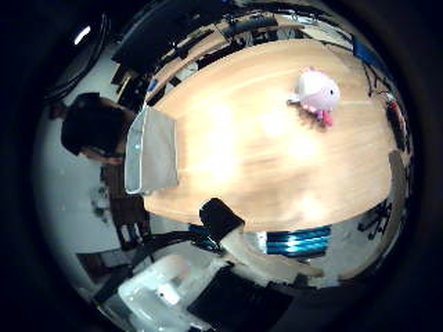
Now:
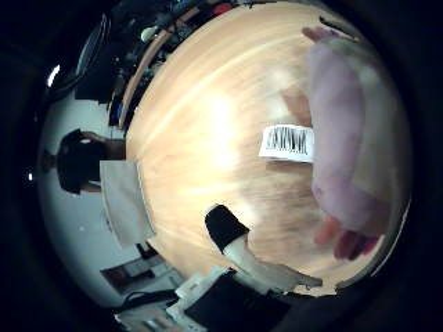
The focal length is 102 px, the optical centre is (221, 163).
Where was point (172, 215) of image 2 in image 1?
[221, 145]
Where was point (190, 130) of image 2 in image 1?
[250, 95]
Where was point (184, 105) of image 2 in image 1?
[246, 85]
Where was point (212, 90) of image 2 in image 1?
[264, 82]
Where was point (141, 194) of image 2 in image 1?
[175, 145]
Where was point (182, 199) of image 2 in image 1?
[238, 128]
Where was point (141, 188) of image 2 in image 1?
[176, 141]
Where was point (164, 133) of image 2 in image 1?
[225, 96]
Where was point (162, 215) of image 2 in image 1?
[205, 152]
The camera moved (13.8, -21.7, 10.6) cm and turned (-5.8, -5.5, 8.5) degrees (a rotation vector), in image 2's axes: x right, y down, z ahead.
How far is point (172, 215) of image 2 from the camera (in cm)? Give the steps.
Same point in image 1: (221, 145)
Lens distortion: too large to triangulate
Depth by eye ≈ 21.6 cm
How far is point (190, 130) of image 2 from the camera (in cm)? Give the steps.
Same point in image 1: (250, 95)
Lens distortion: too large to triangulate
Depth by eye ≈ 15.7 cm
